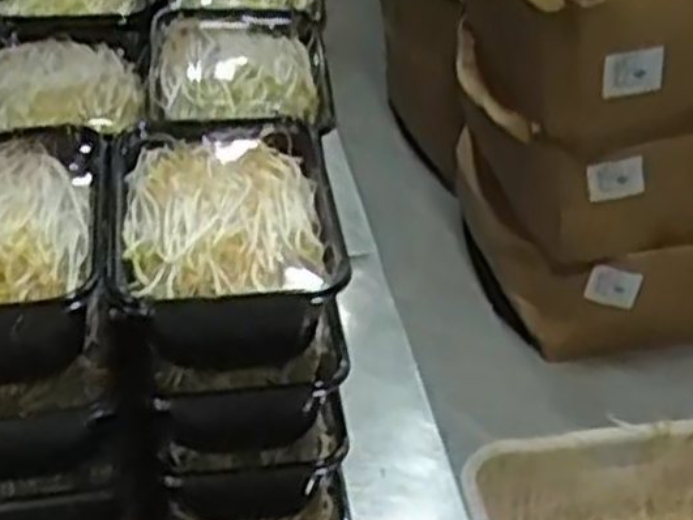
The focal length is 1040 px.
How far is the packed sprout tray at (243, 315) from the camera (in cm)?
59.6
